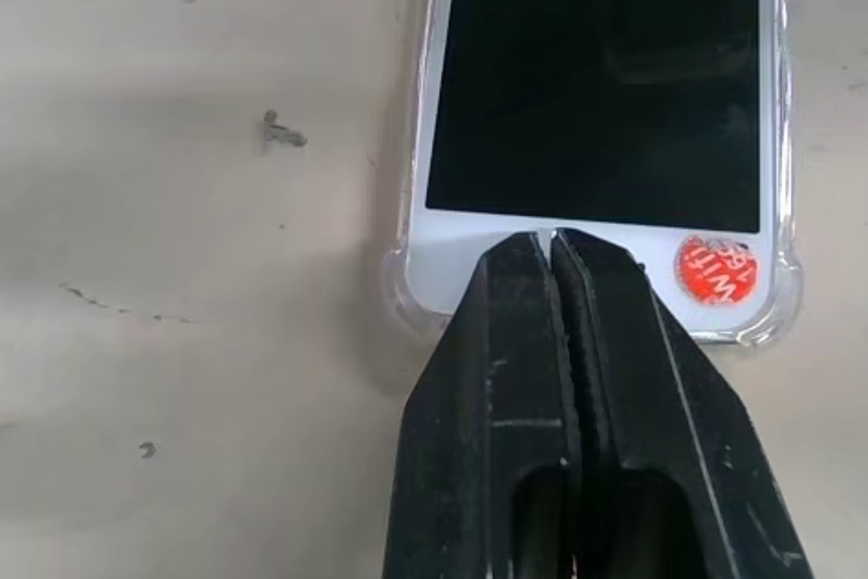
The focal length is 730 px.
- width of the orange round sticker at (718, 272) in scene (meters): 0.014
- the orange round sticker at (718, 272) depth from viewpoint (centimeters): 11.1
